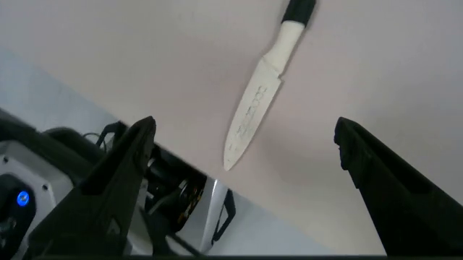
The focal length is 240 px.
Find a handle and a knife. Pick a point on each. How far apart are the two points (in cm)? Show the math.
Handle: pixel (302, 14), depth ≈ 19.4 cm
Knife: pixel (264, 83), depth ≈ 20.8 cm
Gap across the image ≈ 6.2 cm
Depth gap = 20.8 - 19.4 = 1.4 cm
Total distance = sqrt(gap across the image^2 + depth gap^2) = sqrt(6.2^2 + 1.4^2) = 6.4 cm
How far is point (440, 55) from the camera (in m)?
0.18
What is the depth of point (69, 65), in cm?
23.7
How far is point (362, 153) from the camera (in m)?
0.09
